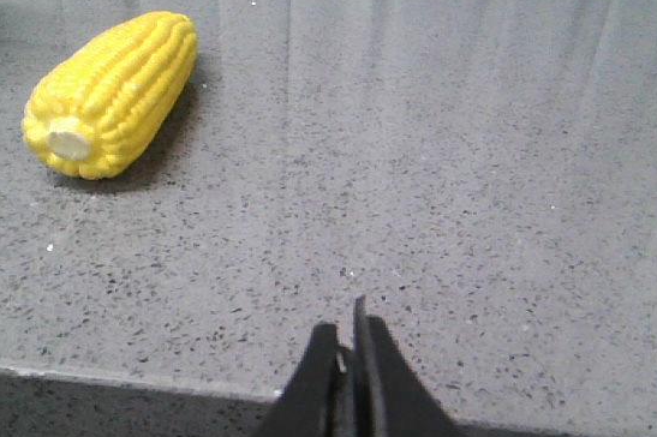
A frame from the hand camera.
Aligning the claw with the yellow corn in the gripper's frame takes 10.6 centimetres to the left and 2.0 centimetres up.
